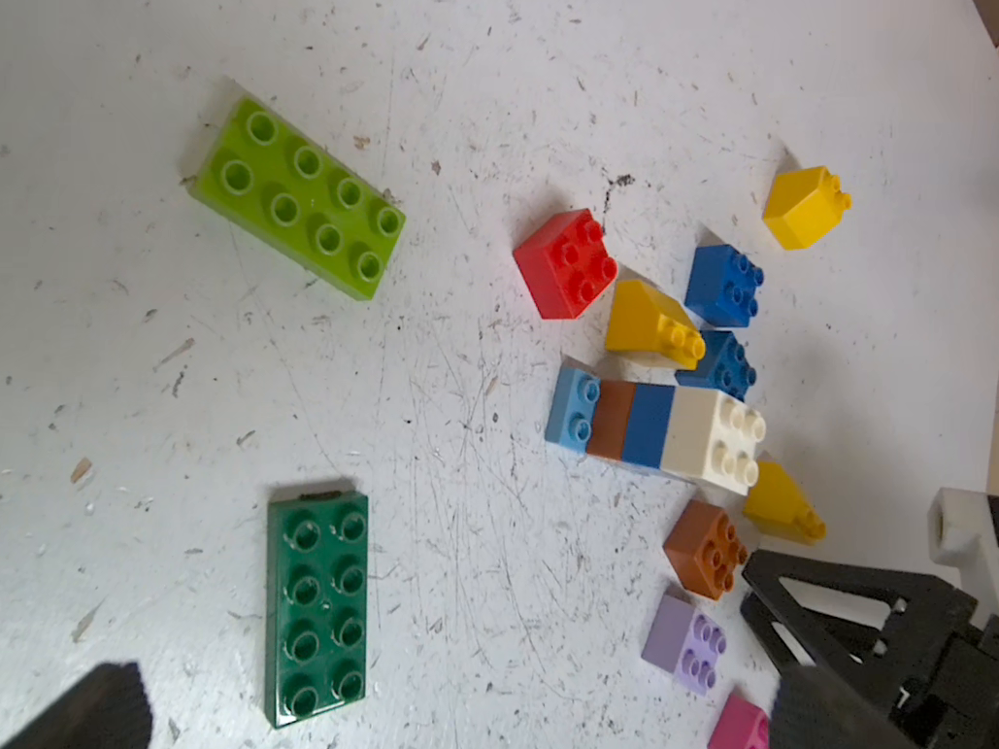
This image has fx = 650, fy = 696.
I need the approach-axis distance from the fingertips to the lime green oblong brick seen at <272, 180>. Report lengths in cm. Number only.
13.2
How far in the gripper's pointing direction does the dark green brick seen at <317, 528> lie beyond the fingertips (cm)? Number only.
9.2
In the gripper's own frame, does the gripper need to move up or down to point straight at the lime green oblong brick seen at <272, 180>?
up
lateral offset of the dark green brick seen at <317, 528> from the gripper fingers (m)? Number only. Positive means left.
0.044
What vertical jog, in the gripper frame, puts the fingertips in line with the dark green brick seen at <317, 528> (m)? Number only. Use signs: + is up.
-0.054
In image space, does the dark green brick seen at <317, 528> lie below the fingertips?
No
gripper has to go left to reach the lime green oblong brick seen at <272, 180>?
Yes
